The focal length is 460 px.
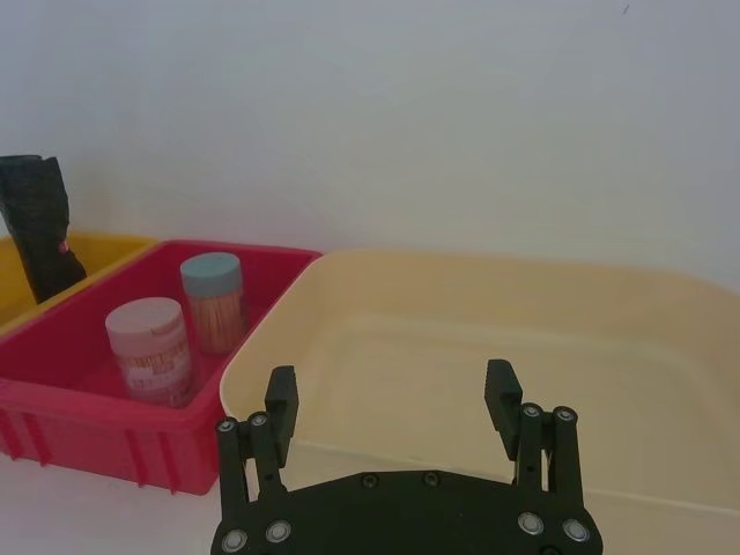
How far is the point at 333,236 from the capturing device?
0.459 m

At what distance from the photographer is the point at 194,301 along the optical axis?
386 mm

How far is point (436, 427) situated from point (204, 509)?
0.165 m

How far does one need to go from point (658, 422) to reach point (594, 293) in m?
0.119

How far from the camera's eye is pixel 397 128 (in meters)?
0.403

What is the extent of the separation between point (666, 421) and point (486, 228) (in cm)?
21.0

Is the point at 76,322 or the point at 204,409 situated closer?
the point at 204,409

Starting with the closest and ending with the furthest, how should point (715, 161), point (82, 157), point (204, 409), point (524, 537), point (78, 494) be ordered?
point (524, 537) < point (204, 409) < point (78, 494) < point (715, 161) < point (82, 157)

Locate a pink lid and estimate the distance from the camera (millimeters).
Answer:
(149, 348), 306 millimeters

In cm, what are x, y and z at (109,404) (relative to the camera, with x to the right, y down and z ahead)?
(-15.0, 7.4, 26.1)

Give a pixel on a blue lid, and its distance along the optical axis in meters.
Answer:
(212, 275), 0.375 meters

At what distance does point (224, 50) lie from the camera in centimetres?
40.6

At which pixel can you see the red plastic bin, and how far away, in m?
[127,433], 0.260 m

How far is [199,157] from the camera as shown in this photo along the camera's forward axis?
1.488 ft

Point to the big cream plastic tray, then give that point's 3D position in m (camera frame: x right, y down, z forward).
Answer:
[463, 265], at (0.086, -0.010, 0.424)

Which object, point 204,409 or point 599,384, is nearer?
point 204,409

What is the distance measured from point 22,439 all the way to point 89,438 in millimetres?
59

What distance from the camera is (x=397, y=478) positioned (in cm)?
11.3

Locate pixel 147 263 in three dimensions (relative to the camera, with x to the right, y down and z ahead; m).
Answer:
(-0.219, -0.013, 0.447)

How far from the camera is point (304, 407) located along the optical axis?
13.92 inches

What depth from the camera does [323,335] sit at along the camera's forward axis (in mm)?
425
